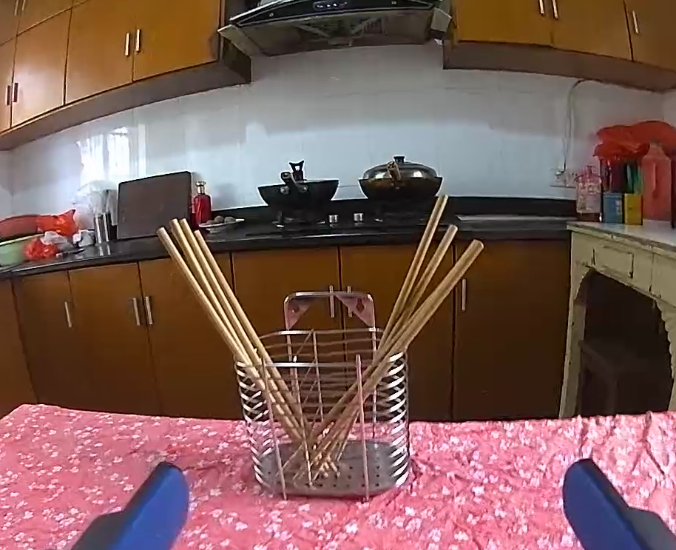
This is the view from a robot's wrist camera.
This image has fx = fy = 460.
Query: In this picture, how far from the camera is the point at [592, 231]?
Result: Maybe 113.6 cm.
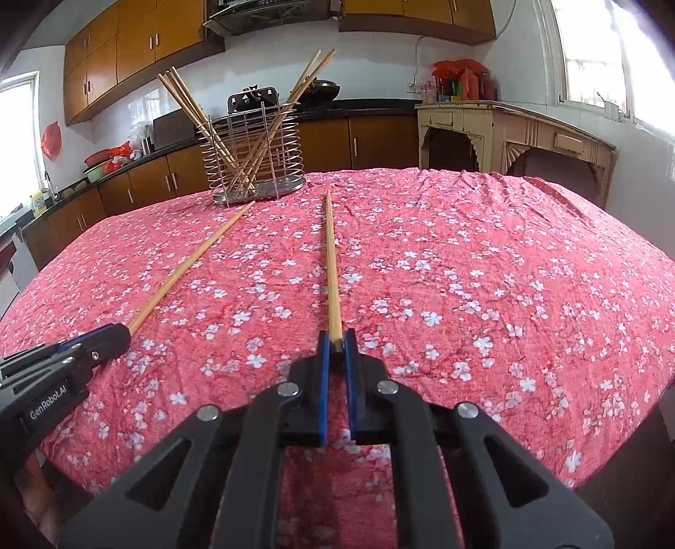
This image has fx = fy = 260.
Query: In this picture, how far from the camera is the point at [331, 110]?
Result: Maybe 128.7 cm.
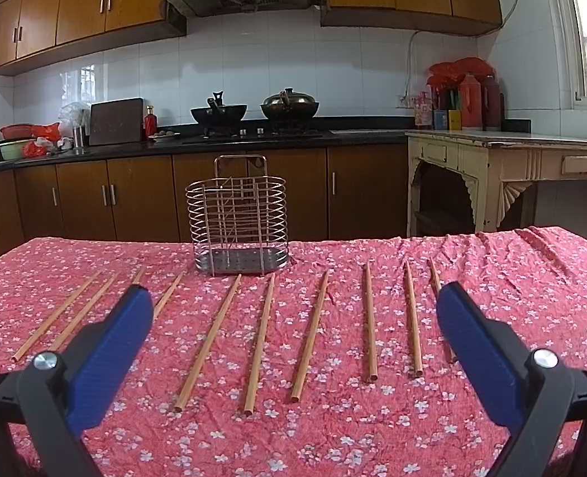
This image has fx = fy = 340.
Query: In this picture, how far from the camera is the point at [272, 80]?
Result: Maybe 197.4 cm.
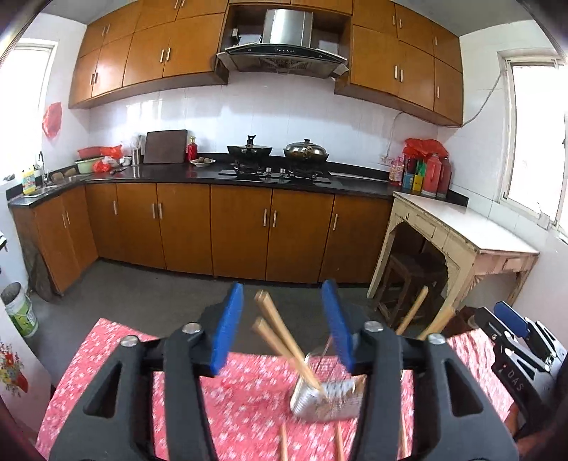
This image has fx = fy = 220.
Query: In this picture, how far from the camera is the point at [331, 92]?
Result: Maybe 152.2 cm.
